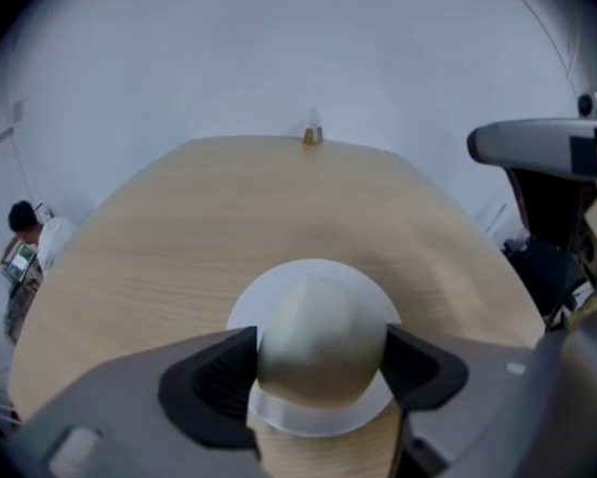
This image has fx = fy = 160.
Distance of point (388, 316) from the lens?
Around 14.0 centimetres.
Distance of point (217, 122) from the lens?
Around 56.4 centimetres.
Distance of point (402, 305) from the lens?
Around 15.7 centimetres.
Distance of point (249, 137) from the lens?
Around 58.4 centimetres.
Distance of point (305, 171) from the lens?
Around 37.7 centimetres.
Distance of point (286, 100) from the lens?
Around 52.8 centimetres.
